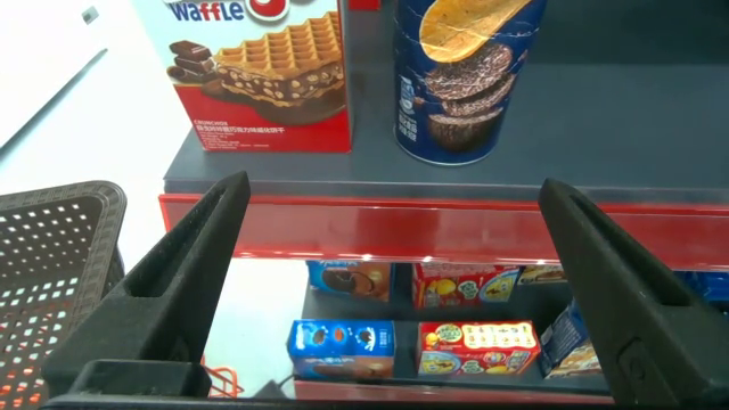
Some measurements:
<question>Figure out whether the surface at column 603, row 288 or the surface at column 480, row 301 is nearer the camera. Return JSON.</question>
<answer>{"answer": "surface at column 603, row 288"}</answer>
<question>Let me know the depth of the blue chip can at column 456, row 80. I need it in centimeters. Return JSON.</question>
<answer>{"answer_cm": 18.6}</answer>
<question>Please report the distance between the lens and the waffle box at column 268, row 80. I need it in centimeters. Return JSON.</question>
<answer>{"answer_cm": 19.8}</answer>
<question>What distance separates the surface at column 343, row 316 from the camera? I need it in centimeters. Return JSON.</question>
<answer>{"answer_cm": 57.3}</answer>
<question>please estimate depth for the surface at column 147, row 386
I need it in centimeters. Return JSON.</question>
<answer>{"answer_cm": 6.1}</answer>
